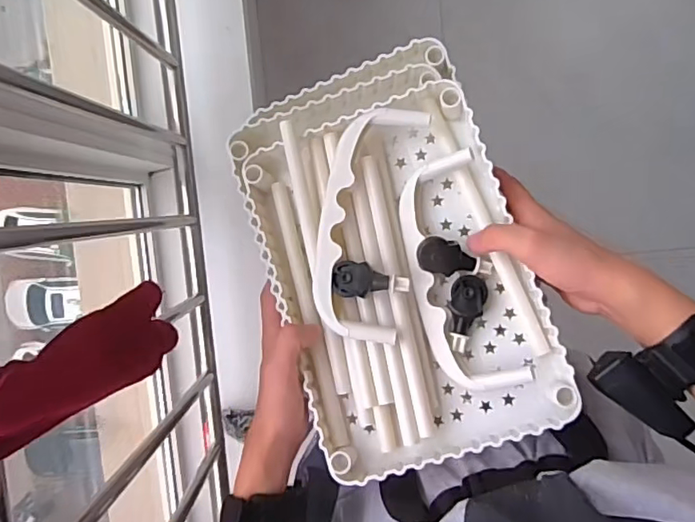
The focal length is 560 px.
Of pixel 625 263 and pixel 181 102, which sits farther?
pixel 181 102

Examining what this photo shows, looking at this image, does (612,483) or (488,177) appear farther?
(488,177)

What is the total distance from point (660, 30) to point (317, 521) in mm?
1664

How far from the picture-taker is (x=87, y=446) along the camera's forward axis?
0.934 metres

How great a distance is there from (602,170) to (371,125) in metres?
1.469

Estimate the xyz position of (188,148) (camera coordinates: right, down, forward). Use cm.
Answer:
(-25.3, -17.9, 89.2)

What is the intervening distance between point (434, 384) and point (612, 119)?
1522mm

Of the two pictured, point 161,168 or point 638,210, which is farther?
point 638,210

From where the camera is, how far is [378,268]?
45.7cm

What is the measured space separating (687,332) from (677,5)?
153.0cm

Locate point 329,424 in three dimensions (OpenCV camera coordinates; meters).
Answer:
(-0.015, 0.134, 0.458)

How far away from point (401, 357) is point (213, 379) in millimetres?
554

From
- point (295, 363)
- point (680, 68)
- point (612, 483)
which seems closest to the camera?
point (612, 483)

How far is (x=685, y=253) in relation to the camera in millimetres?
1578

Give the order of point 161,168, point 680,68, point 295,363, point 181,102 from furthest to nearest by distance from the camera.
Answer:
point 680,68
point 161,168
point 181,102
point 295,363

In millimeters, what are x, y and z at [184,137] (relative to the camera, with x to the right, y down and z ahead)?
(-260, -197, 892)

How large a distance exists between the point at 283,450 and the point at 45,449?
579 mm

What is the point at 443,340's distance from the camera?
44.8cm

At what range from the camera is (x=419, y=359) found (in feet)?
1.473

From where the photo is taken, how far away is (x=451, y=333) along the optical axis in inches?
17.77

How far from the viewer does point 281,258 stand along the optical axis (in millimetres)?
488

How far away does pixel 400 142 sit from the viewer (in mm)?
489

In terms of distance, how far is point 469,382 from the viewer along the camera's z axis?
0.438 metres
